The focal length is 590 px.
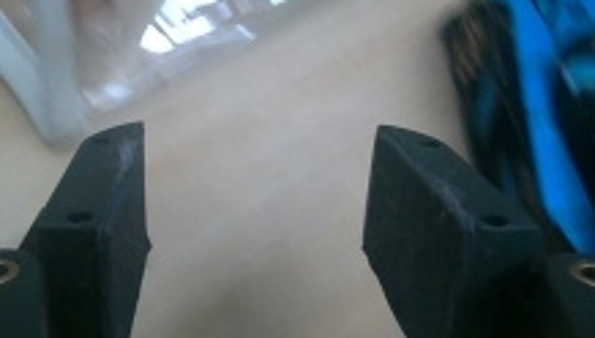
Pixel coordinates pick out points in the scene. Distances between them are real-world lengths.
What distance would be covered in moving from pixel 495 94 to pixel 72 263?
4.79 inches

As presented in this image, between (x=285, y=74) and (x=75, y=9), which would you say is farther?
(x=285, y=74)

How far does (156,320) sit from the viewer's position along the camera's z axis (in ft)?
0.42

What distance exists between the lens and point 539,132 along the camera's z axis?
149 mm

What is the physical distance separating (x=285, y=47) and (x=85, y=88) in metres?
0.06

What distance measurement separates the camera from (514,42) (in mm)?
161

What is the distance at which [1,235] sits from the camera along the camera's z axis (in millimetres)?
130

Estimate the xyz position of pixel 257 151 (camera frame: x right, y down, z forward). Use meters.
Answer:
(-0.011, -0.005, 0.154)

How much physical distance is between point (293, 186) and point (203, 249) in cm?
2.8

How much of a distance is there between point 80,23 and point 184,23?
0.04 metres

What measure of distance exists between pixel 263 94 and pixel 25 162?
0.215 feet

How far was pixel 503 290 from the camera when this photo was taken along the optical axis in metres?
0.08

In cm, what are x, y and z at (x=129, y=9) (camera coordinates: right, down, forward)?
(-5.0, -4.8, 17.2)

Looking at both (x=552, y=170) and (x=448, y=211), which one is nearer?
(x=448, y=211)

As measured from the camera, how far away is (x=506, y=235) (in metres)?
0.08

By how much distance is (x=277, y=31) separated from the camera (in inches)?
6.95

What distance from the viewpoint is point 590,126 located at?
0.479 ft

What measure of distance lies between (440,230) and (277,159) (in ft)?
0.25

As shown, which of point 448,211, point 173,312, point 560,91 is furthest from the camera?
point 560,91

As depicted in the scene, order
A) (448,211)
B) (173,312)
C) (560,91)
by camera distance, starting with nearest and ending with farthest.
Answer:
(448,211) → (173,312) → (560,91)

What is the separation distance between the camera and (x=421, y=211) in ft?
0.29

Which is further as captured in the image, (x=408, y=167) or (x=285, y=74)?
(x=285, y=74)

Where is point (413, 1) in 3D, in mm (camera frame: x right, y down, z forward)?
(35, -52, 191)
